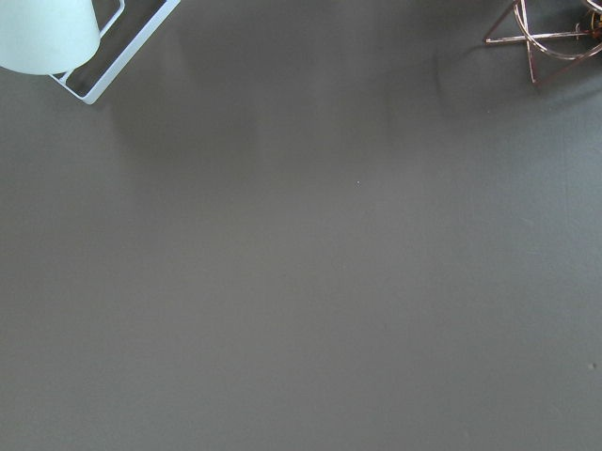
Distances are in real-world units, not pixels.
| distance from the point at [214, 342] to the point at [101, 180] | 16.6 centimeters. |
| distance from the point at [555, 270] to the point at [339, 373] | 20.7 centimeters. |
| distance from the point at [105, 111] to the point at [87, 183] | 6.4 centimeters. |
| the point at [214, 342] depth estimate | 36.6 centimeters. |
